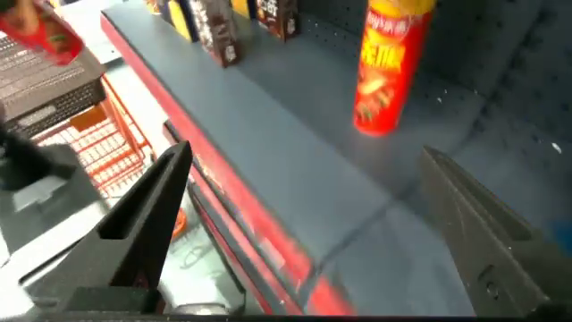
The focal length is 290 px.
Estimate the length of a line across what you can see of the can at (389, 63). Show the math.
Physical size ≈ 6.6 cm
Edges: (360, 55), (414, 70)
Size in pixels = sqrt((414 - 360)^2 + (70 - 55)^2) = 56 px
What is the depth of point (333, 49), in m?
0.534
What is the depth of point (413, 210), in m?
0.332
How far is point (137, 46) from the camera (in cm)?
60.3
